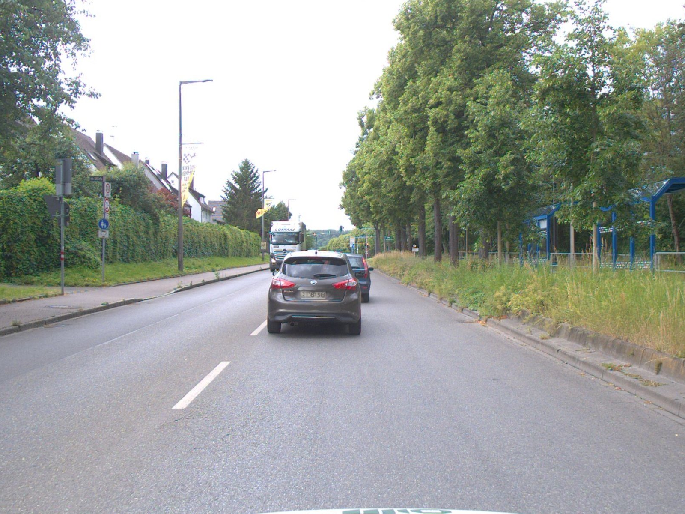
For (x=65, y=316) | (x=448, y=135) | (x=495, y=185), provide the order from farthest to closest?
(x=448, y=135)
(x=495, y=185)
(x=65, y=316)

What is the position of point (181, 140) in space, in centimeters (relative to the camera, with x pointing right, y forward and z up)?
(-959, 4143, 659)

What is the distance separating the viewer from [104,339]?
12.6 m

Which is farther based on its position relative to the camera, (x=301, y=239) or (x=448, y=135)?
(x=301, y=239)

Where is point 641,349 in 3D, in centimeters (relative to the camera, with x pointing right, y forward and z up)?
(387, 884, -114)

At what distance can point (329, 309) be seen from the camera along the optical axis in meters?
12.3

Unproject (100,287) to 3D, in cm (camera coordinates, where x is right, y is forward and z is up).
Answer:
(-960, 2771, -116)

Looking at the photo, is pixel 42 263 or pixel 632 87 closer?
pixel 632 87

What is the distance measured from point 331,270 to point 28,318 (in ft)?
25.9

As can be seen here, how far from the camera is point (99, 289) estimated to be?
26.5 metres

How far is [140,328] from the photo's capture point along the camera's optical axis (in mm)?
14379

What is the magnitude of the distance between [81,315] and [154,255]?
995 inches

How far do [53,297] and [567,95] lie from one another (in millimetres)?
16319

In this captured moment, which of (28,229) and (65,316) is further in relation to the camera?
(28,229)

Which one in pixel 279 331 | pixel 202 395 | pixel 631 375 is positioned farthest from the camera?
pixel 279 331

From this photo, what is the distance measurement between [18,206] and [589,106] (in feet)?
73.2

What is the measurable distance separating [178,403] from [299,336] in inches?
222

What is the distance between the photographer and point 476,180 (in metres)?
22.6

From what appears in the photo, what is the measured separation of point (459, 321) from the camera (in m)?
16.3

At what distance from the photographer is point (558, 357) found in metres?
10.6

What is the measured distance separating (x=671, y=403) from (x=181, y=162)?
1468 inches

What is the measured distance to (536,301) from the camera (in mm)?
13597

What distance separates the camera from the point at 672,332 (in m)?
8.47
